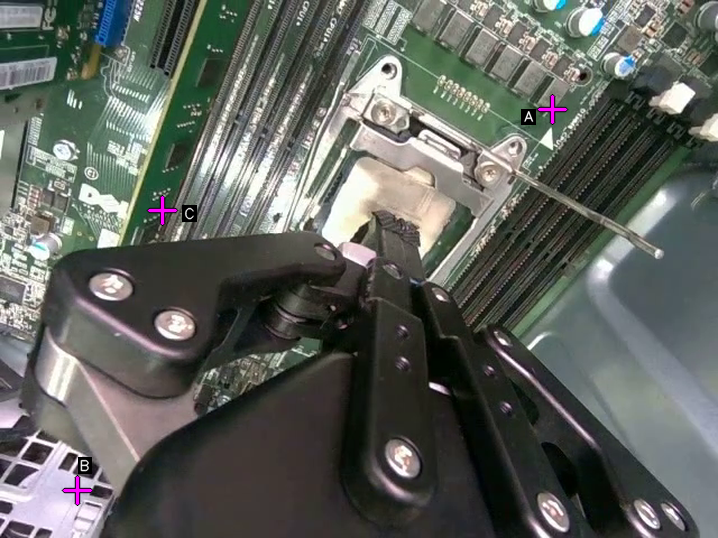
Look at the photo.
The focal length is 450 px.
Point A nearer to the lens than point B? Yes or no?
yes
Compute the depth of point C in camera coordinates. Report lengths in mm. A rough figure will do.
166 millimeters
